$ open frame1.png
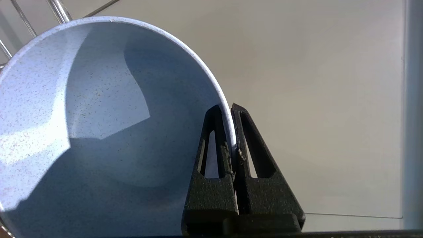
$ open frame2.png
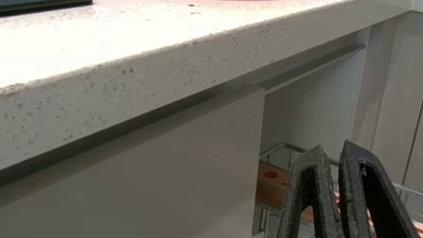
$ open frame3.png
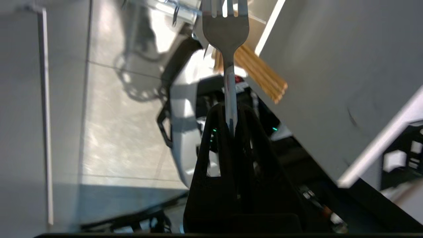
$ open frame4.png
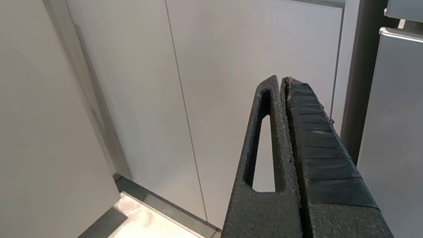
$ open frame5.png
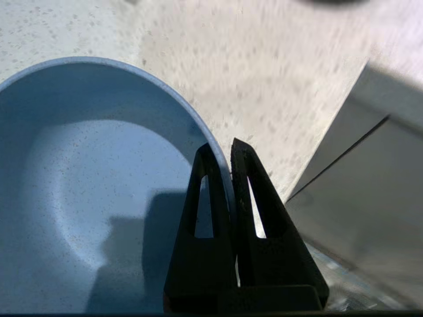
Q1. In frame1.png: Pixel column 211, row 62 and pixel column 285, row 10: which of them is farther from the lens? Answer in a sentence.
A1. The more distant is pixel column 211, row 62.

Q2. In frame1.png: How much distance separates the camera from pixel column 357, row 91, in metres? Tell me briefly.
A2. Looks like 0.183 m.

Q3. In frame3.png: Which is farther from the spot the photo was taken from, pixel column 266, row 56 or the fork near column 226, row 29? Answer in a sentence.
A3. Pixel column 266, row 56 sits farther back.

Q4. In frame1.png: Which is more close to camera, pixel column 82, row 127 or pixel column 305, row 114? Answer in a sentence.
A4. It looks like pixel column 82, row 127 is nearer.

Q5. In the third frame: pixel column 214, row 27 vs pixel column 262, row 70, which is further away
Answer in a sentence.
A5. I think pixel column 262, row 70.

